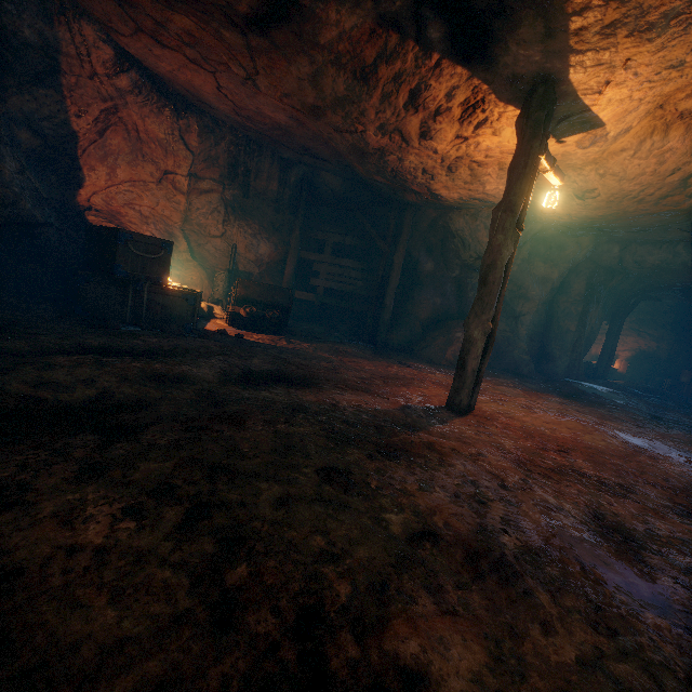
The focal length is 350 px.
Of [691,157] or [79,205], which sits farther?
[79,205]

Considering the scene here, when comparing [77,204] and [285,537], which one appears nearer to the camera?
[285,537]

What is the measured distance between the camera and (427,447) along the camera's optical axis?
3.46 metres

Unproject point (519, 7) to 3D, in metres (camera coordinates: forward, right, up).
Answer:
(3.88, 1.94, 3.80)

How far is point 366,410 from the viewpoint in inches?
178

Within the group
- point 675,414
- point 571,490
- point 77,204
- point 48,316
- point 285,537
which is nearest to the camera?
point 285,537

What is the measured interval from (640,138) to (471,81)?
3493 mm

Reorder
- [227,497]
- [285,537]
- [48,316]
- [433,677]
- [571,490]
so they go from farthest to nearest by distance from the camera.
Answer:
[48,316] > [571,490] > [227,497] > [285,537] > [433,677]

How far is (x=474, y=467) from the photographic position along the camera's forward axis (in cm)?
324

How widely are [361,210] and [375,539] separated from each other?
10.3 metres

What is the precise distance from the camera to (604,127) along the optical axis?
19.6 ft

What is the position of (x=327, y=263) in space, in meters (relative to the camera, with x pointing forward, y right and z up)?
(11.53, -0.63, 2.76)

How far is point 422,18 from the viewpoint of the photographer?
433cm

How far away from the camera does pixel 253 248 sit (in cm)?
1177

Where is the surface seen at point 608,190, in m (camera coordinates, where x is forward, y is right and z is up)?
(7.36, 5.57, 3.30)

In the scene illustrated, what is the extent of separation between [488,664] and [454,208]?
10.5 m

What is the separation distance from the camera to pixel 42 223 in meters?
7.22

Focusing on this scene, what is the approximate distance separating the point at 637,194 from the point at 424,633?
30.2 feet

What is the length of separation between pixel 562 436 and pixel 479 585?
163 inches

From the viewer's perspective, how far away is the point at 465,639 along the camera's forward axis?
1.52 meters

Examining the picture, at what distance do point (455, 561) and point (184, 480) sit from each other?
1631 mm

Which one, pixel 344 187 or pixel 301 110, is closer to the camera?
pixel 301 110

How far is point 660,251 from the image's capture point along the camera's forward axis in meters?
11.5
